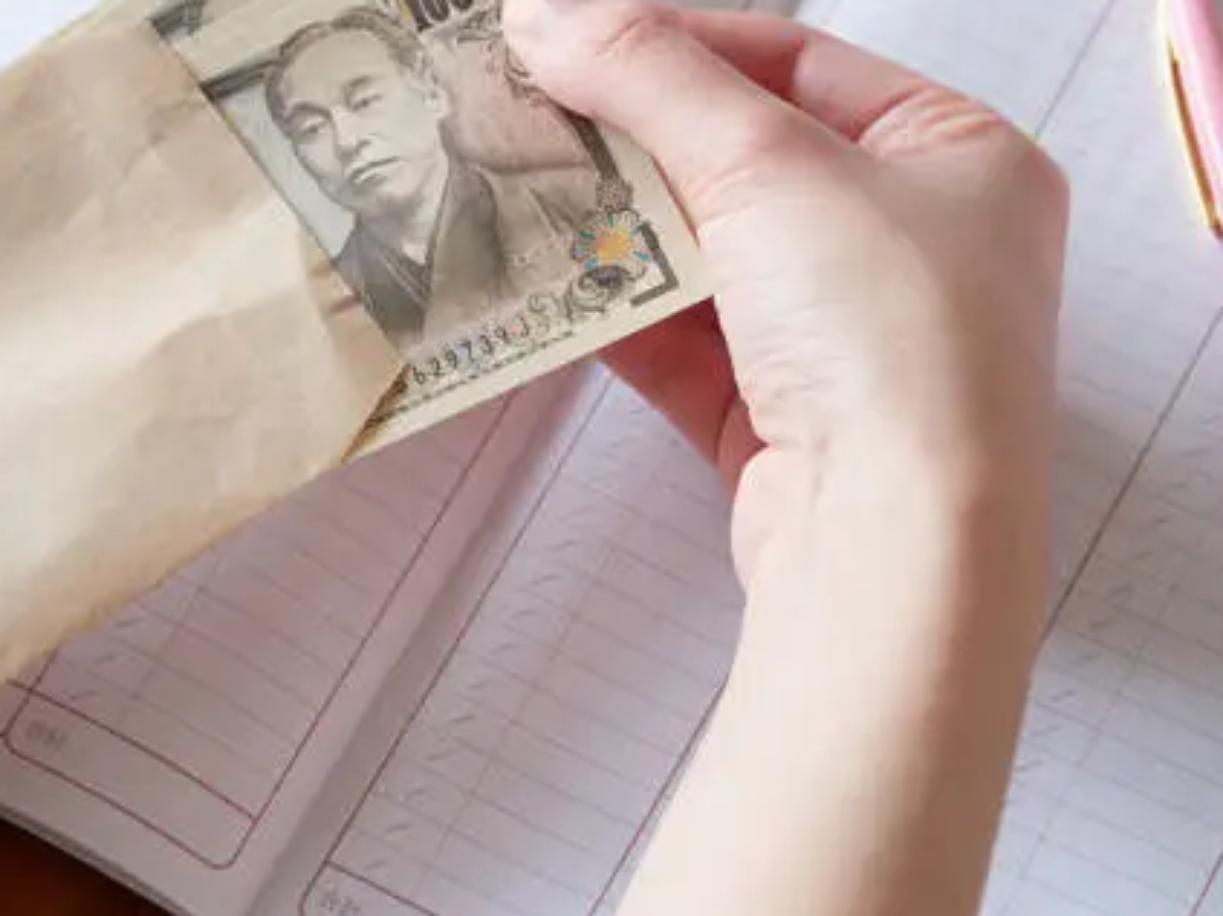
**Question:** Quick question, how long is the pen clip located at [1189, 131] (centimeters)? A rough figure will do. Reply in plain English.
**Answer:** End to end, the pen clip located at [1189, 131] spans about 4cm.

